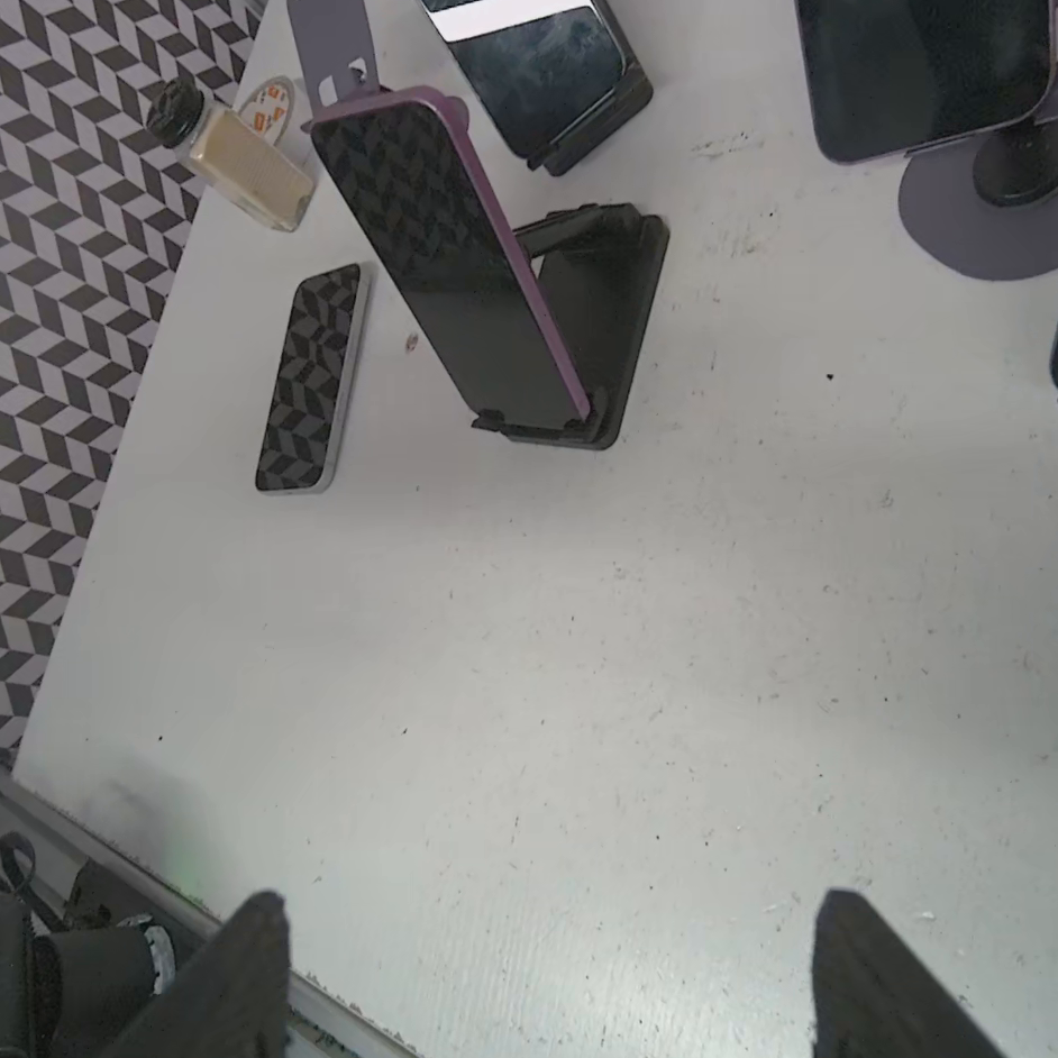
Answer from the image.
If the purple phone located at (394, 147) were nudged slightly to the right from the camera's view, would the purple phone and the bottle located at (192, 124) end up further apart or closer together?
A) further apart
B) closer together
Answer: A
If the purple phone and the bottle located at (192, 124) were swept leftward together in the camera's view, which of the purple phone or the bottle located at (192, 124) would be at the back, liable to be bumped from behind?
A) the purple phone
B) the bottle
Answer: A
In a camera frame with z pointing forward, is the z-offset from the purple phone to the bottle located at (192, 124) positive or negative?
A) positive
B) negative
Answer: A
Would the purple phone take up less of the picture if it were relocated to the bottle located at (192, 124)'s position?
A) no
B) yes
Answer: B
